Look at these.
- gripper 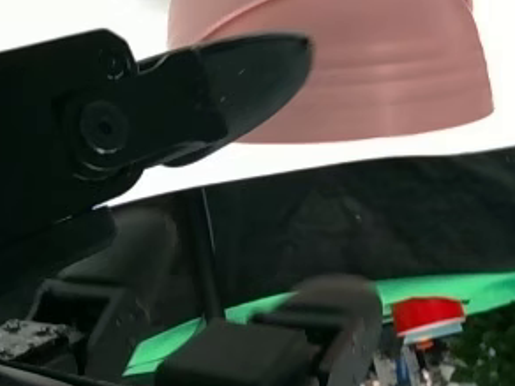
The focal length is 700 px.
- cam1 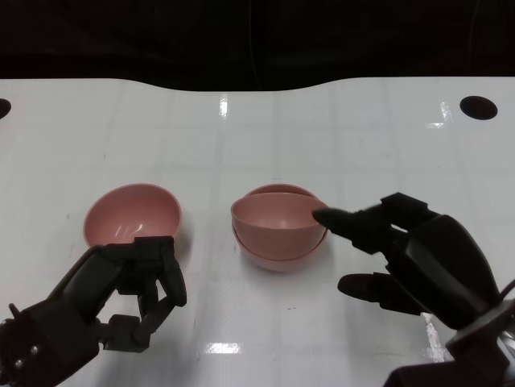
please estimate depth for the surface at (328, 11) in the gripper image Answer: 24.5 centimeters from the camera.
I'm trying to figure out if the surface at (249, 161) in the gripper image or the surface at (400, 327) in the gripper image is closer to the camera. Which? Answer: The surface at (249, 161) in the gripper image is closest.
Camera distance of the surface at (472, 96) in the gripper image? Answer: The surface at (472, 96) in the gripper image sits about 27.0 centimeters away.
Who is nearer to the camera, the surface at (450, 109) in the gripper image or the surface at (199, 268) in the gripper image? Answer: The surface at (450, 109) in the gripper image sits closer.
